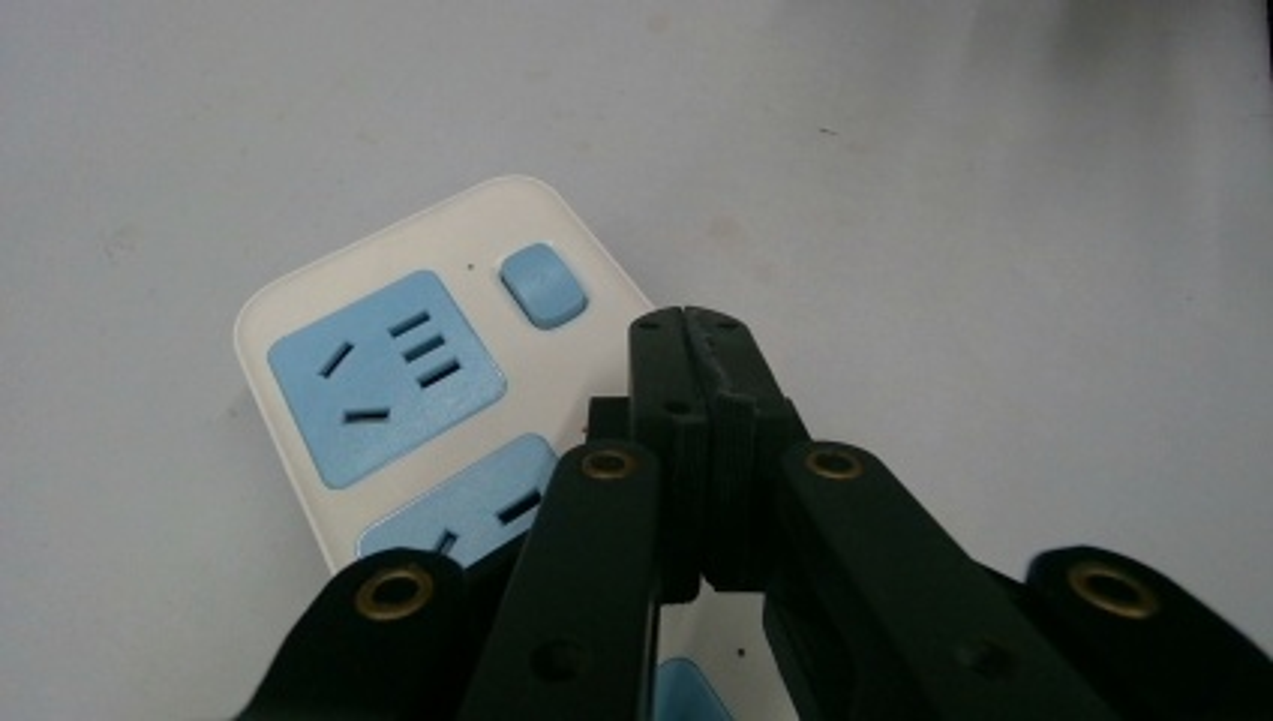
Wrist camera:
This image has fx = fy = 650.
[request] For my lab report, what is the width of the small blue button located at (535,277), in inches?
[reply] 0.4 inches.
